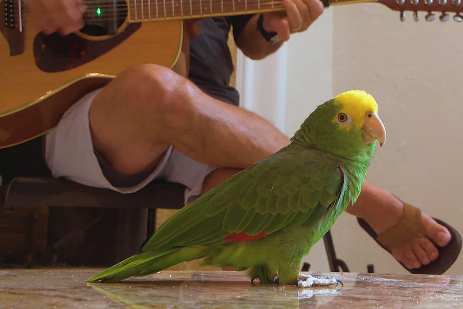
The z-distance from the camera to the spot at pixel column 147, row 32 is 156.1 centimeters.
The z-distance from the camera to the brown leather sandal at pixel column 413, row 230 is 146.1 centimeters.
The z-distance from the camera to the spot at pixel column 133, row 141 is 137.3 centimeters.
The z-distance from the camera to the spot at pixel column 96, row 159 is 137.5 centimeters.
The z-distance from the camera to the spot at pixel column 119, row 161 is 141.0 centimeters.
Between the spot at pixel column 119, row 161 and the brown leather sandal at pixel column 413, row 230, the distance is 57.8 centimeters.
